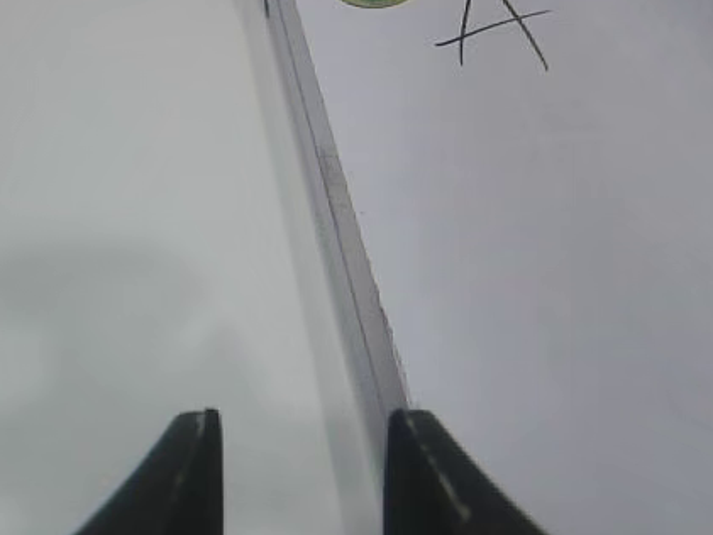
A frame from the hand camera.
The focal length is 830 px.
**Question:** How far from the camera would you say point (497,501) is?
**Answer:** I'd say 4 in.

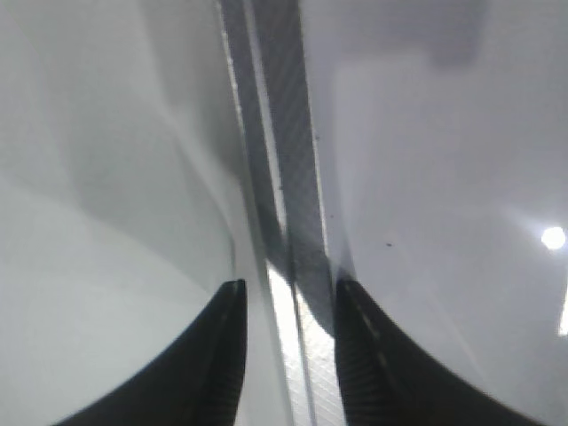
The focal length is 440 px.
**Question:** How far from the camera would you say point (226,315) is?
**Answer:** I'd say 4 in.

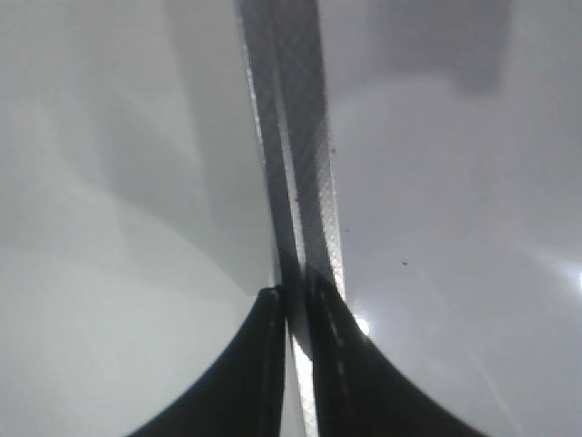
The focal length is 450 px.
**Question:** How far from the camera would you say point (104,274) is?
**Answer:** I'd say 6 in.

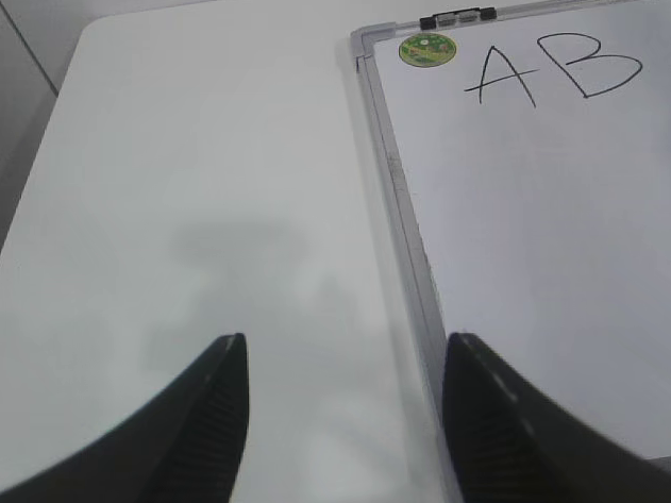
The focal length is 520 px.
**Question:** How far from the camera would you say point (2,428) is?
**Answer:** I'd say 15 in.

